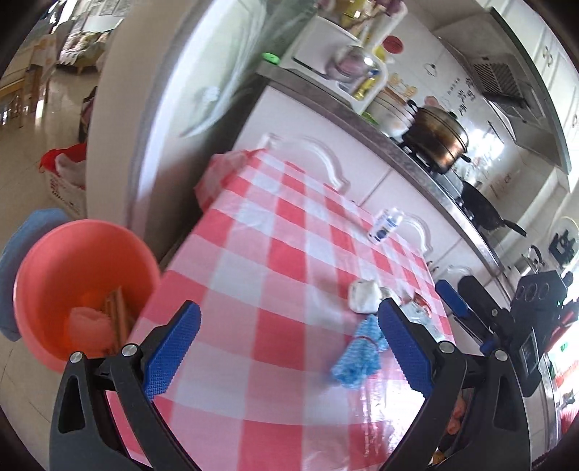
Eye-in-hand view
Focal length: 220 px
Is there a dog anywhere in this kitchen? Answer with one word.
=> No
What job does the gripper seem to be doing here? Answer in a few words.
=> Tidying up items on the floor
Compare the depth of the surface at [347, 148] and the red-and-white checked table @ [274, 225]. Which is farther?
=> Comparing how far the surface at [347, 148] and the red-and-white checked table @ [274, 225] are from the camera, the farther is the surface at [347, 148].
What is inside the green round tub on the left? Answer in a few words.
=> The tub is orange, not green
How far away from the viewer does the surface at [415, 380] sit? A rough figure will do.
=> Along the camera's viewing axis, the surface at [415, 380] is 6 cm out.
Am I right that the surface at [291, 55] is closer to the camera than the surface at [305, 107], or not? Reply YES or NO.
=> YES
